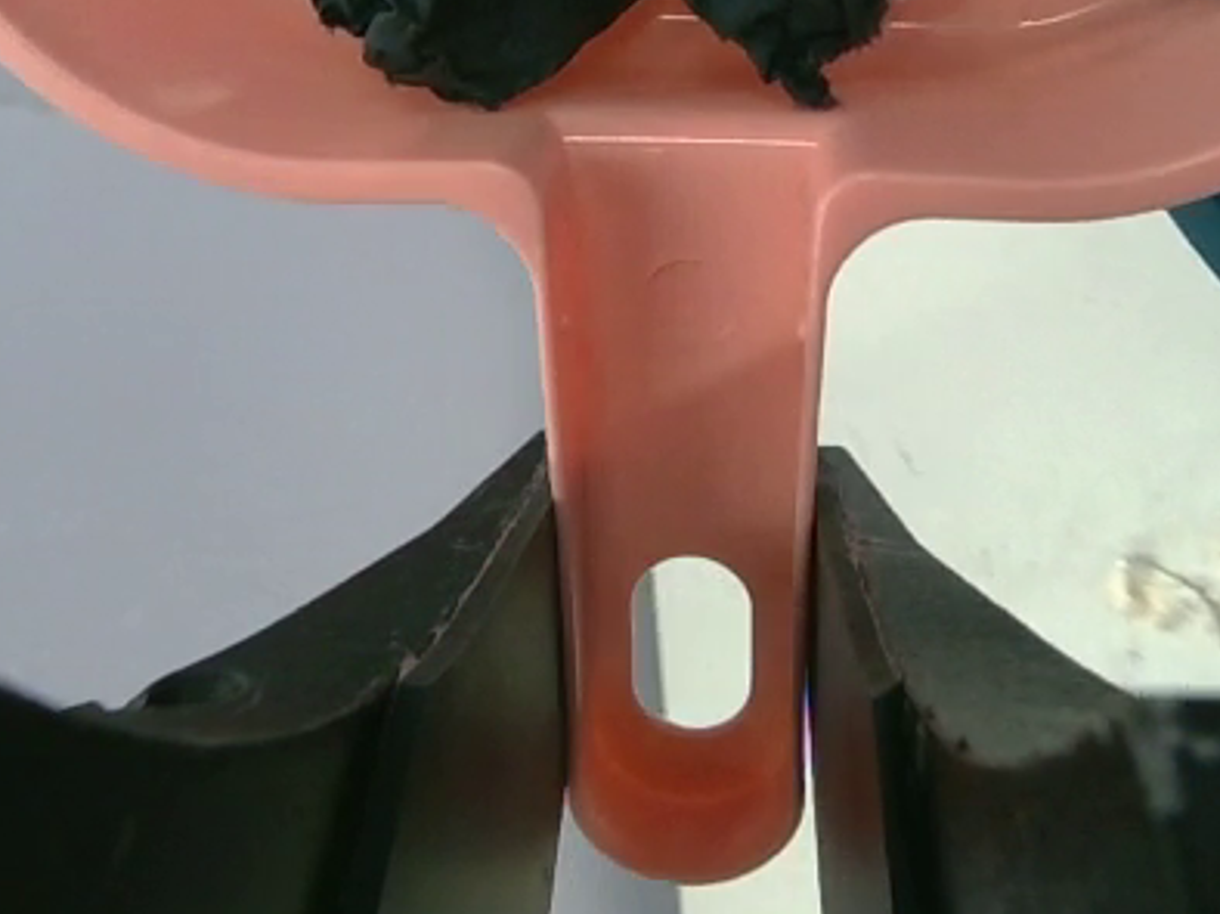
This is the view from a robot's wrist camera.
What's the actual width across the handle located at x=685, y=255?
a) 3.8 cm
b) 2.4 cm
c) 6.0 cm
b) 2.4 cm
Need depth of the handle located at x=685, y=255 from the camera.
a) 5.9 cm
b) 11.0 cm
b) 11.0 cm
